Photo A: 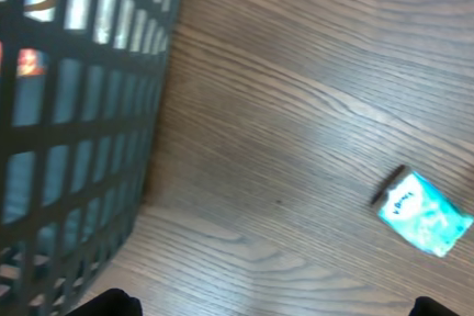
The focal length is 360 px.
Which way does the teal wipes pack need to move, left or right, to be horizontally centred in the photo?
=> Left.
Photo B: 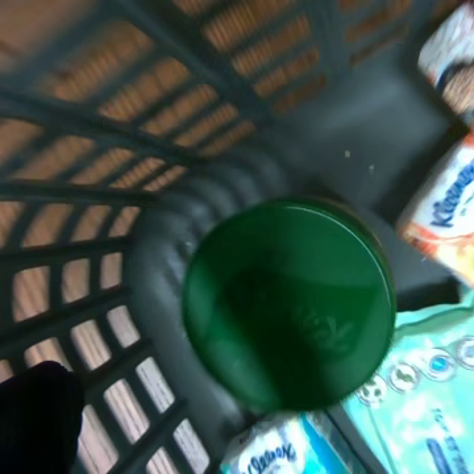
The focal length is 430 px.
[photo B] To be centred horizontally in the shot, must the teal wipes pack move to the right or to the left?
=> Left.
